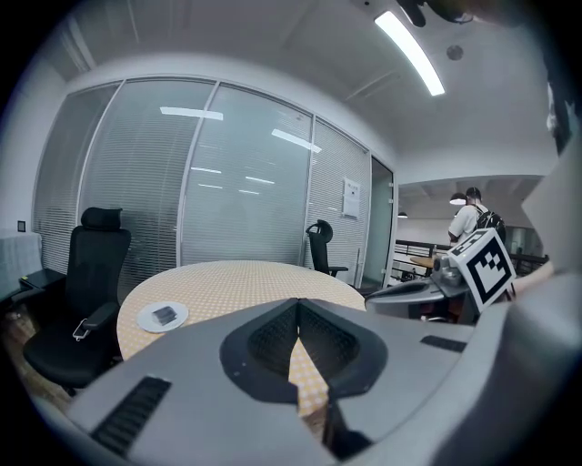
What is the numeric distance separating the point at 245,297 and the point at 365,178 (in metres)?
2.056

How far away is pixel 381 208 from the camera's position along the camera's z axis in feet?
7.690

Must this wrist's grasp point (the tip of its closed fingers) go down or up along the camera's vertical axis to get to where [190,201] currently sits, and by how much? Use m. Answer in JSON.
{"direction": "up", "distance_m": 0.281}

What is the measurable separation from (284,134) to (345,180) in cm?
88.7

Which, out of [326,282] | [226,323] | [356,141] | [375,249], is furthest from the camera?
[375,249]

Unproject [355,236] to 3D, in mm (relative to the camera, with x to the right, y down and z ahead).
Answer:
(831, 56, 1726)

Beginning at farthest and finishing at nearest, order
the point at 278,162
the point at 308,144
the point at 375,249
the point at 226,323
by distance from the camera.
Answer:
the point at 375,249 > the point at 308,144 > the point at 278,162 > the point at 226,323

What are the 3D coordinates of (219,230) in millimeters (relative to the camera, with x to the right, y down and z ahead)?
(-567, -9, 1000)

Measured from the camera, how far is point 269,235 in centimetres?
119.4

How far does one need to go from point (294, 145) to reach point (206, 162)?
0.825 metres

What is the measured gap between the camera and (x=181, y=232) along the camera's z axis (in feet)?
2.839

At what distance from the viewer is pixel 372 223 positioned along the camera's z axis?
2.393 m

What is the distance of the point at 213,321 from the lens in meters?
0.064

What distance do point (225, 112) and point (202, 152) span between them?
0.440 metres

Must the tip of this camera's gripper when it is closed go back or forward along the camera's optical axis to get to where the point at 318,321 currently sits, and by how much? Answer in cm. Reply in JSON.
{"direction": "back", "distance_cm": 3.2}

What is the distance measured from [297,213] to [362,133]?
5.763 feet

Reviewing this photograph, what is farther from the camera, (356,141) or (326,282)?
(356,141)

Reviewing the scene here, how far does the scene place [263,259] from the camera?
118.3 centimetres

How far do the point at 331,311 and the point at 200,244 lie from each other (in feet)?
3.706

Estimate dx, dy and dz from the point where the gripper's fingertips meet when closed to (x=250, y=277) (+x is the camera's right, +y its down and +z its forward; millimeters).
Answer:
(-229, 186, 581)

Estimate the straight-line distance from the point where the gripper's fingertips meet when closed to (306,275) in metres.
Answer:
0.735

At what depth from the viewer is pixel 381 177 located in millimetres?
2294

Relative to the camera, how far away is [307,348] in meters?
0.083

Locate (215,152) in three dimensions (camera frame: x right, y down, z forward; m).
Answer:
(-0.610, -0.637, 0.928)

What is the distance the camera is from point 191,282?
512 millimetres

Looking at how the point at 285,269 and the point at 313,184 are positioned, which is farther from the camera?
the point at 313,184
